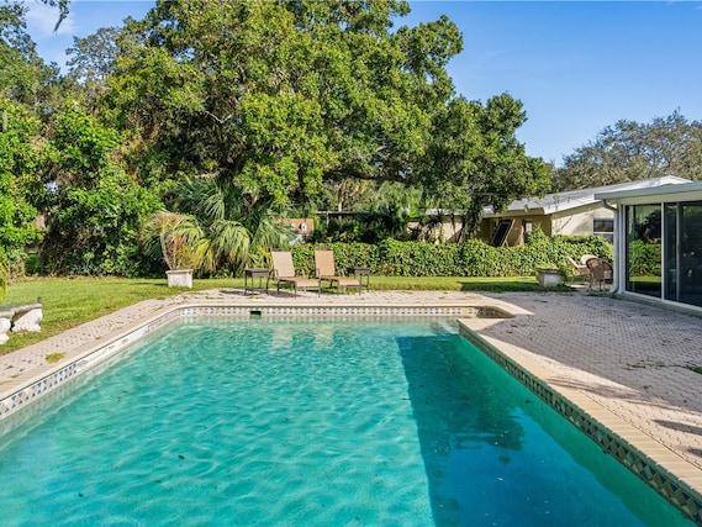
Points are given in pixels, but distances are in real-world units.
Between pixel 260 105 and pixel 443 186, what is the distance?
681cm

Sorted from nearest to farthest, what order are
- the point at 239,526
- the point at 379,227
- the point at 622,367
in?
the point at 239,526, the point at 622,367, the point at 379,227

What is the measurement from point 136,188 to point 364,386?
13037 mm

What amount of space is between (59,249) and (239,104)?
321 inches

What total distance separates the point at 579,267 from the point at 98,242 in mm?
15941

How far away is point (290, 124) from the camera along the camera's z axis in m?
15.6

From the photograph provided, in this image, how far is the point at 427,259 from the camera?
60.7 ft

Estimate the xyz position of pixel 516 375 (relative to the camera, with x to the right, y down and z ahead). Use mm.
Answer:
(2021, 1372, 6657)

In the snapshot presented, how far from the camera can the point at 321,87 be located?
54.7ft

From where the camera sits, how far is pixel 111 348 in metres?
8.10

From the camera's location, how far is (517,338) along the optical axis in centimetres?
833

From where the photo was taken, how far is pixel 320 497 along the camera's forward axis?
413cm

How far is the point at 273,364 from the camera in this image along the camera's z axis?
813cm

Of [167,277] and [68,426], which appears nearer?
[68,426]

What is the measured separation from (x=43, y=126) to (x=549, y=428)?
2035cm

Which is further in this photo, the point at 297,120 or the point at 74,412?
the point at 297,120

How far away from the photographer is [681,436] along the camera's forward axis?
4236 mm

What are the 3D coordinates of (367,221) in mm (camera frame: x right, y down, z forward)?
(729, -1915, 24772)

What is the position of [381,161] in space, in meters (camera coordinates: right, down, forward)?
(1.12, -3.72, 19.71)

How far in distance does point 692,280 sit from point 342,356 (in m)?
7.29

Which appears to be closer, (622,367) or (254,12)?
(622,367)

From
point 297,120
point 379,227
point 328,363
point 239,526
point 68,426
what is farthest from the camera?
point 379,227

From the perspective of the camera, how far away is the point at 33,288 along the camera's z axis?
47.9ft
